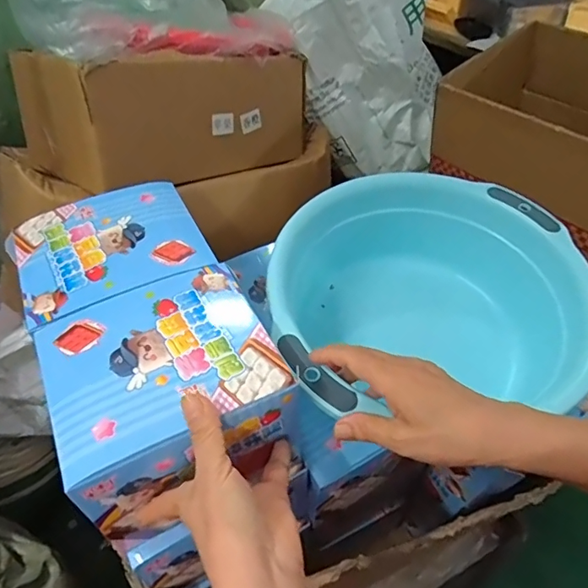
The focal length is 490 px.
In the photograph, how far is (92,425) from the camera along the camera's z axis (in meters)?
0.330

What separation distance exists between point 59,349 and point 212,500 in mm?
180

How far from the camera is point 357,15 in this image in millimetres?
761

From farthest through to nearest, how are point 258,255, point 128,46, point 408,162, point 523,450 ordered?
point 408,162
point 128,46
point 258,255
point 523,450

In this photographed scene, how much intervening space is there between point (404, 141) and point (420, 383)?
77.4 cm

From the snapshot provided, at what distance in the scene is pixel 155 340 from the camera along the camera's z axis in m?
0.376

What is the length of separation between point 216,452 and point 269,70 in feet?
2.045

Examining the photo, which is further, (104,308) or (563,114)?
(563,114)

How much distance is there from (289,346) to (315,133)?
598 mm

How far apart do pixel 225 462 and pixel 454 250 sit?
0.384 meters

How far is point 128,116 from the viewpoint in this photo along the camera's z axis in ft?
2.096

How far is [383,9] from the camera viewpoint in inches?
32.00

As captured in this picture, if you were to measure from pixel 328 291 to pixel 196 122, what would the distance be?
0.333 metres

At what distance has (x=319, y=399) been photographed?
384 millimetres

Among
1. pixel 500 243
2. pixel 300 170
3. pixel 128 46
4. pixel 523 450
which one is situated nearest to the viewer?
pixel 523 450

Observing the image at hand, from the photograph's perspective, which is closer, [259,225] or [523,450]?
[523,450]

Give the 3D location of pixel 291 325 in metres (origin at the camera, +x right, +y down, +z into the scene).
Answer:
(-0.002, 0.027, 0.424)

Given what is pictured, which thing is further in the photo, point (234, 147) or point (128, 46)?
point (234, 147)

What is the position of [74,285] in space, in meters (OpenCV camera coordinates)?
(-0.189, -0.007, 0.422)

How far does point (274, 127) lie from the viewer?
81.0cm

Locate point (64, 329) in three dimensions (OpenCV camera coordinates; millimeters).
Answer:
(-182, 28, 388)

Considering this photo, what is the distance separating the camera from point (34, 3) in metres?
0.749

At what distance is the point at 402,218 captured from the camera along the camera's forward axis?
56.5 centimetres
